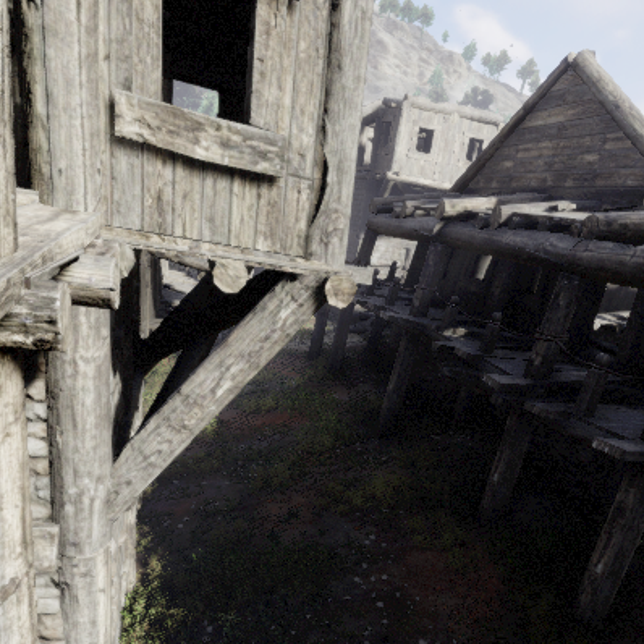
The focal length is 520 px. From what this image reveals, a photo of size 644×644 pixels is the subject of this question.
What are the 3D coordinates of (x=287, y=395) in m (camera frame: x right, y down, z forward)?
(-1.06, 2.30, 15.49)

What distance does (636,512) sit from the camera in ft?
20.9

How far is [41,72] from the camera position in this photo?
3.88 metres

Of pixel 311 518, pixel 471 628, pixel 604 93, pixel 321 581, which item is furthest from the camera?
pixel 604 93

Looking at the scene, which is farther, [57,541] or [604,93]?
[604,93]

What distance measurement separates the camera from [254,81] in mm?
4426

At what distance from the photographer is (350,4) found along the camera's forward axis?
4.45 metres

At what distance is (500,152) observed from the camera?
1475 cm

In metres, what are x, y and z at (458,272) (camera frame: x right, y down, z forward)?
(3.90, -1.31, 15.15)

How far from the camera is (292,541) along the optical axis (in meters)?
8.87

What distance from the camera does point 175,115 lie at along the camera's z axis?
4.29 m

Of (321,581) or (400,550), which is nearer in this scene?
(321,581)

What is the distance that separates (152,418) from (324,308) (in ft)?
47.5

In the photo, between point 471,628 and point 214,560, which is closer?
point 471,628

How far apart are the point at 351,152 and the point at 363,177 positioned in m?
20.8

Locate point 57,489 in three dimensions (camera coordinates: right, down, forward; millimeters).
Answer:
(-2423, 1545, 4557)

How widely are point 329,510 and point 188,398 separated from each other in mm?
5778

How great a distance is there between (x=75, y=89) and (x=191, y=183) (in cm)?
102

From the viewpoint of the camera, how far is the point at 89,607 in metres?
4.83

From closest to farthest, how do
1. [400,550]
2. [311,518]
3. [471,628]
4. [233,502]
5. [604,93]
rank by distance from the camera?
[471,628] < [400,550] < [311,518] < [233,502] < [604,93]

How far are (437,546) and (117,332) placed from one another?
6.06 meters

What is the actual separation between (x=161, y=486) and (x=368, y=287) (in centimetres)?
790

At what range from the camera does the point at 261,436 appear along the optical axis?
13220 mm
